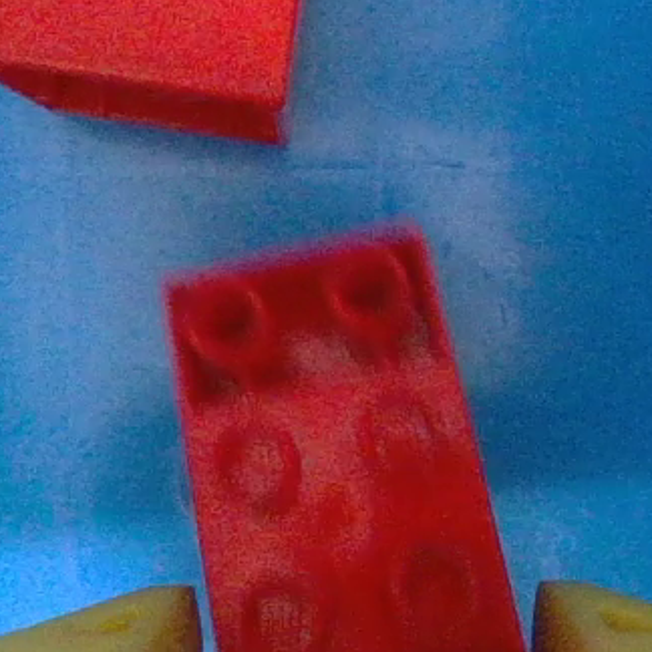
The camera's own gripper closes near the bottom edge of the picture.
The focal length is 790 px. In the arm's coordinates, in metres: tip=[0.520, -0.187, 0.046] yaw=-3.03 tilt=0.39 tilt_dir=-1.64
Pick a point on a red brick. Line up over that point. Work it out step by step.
Red brick: at (339, 514)
Going straight down, the gripper lands at: (363, 628)
Error right in the image: about -0.003 m
Error up in the image: about 0.018 m
Image right, in the arm's axes = (cos(yaw), sin(yaw)) = (cos(-3.03), sin(-3.03)) = (-0.994, -0.111)
Image up, in the arm's axes = (-sin(yaw), cos(yaw)) = (0.111, -0.994)
Move = error right * image right + error up * image up = -0.003 * (-0.994, -0.111) + 0.018 * (0.111, -0.994) = (0.005, -0.018) m
Goal = tip + move = (0.520, -0.187) + (0.005, -0.018) = (0.525, -0.205) m
Distance to move = sqrt(0.005^2 + (-0.018)^2) = 0.019 m
Lined up before the move (within 0.02 m)? 0.019 < 0.02, so yes
